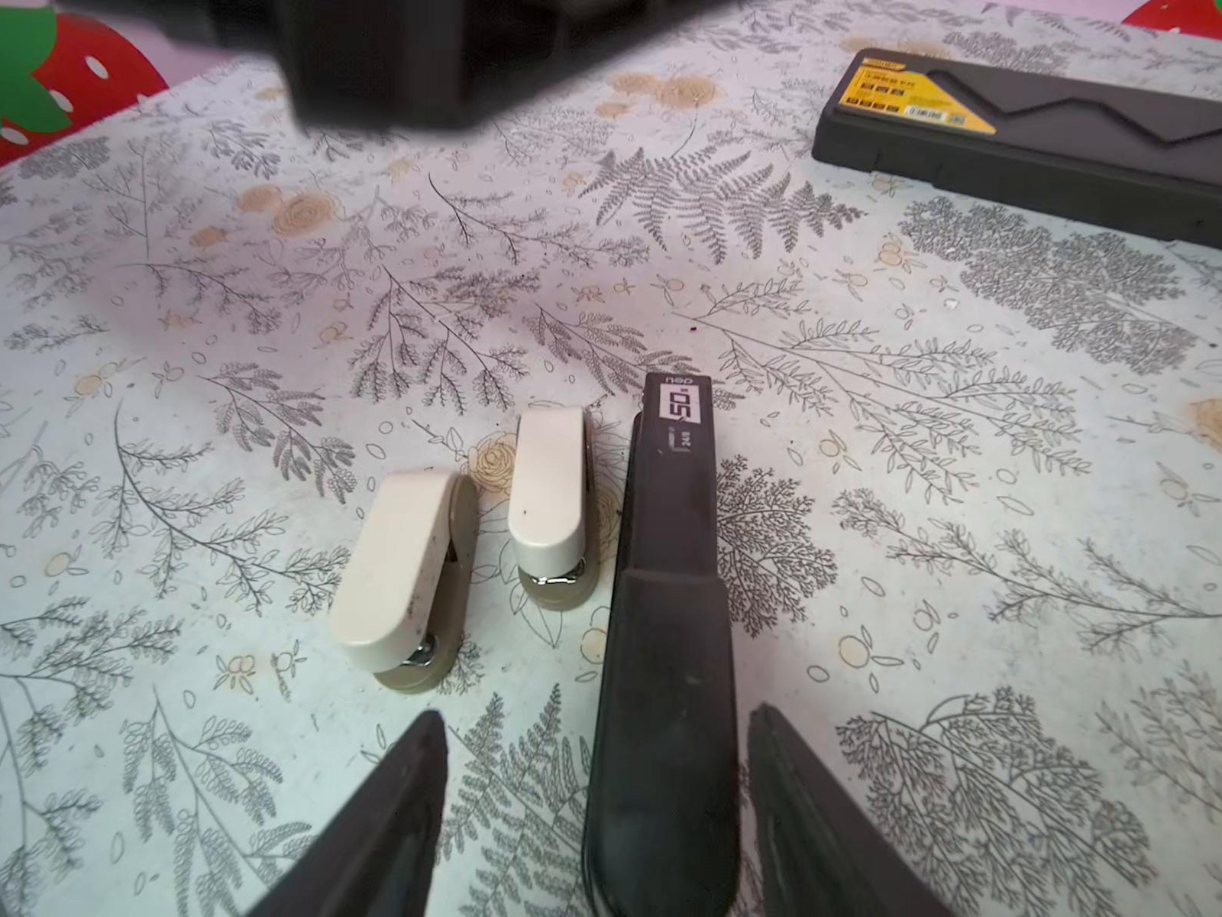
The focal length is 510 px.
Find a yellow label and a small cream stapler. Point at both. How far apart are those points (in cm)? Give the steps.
Yellow label: pixel (910, 97), depth: about 28.8 cm
Small cream stapler: pixel (401, 594), depth: about 14.1 cm
Gap across the image: about 31.8 cm
Depth gap = 28.8 - 14.1 = 14.7 cm
Straight-line distance = sqrt(gap across the image^2 + depth gap^2) = sqrt(31.8^2 + 14.7^2) = 35.0 cm
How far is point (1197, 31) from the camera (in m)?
0.379
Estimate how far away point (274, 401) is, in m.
0.234
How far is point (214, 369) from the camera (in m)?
0.247
